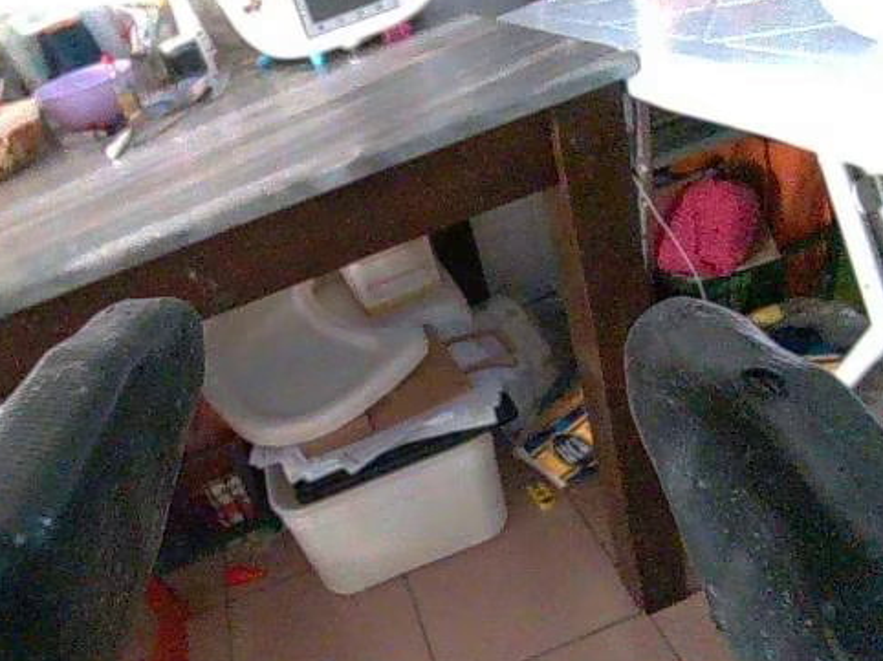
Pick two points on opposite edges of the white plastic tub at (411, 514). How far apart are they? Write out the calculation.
Real size: about 29.9 cm
Edge pixels: (292, 532), (504, 501)
Size in pixels = sqrt((504 - 292)^2 + (532 - 501)^2) = 214 px
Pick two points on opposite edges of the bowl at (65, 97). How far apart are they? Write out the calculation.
Real size: about 9.9 cm
Edge pixels: (37, 99), (116, 95)
Size in pixels = sqrt((116 - 37)^2 + (99 - 95)^2) = 79 px
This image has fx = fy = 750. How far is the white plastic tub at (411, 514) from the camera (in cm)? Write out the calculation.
Distance = focal length * real size / size in pixels = 750 * 29.9 / 214 = 104.8 cm
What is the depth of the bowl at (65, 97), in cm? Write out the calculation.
Distance = focal length * real size / size in pixels = 750 * 9.9 / 79 = 94.0 cm
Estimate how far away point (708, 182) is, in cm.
103.3
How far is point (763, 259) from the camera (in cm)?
101.1
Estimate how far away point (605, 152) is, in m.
0.603
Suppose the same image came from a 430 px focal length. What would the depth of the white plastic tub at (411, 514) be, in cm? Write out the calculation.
Distance = focal length * real size / size in pixels = 430 * 29.9 / 214 = 60.1 cm
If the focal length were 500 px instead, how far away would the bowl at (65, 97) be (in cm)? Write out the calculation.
Distance = focal length * real size / size in pixels = 500 * 9.9 / 79 = 62.7 cm
